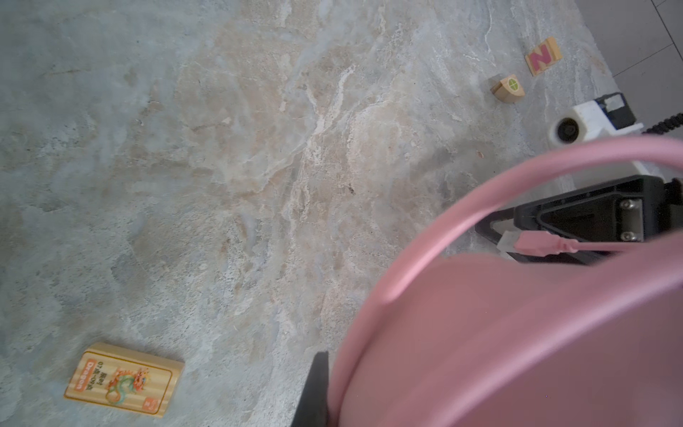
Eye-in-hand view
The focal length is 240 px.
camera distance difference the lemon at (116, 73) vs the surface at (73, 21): not in this picture
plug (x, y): (532, 243)
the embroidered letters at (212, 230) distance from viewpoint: no embroidered letters visible
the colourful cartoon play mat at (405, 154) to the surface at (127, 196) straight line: not visible
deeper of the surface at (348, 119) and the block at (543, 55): the block at (543, 55)
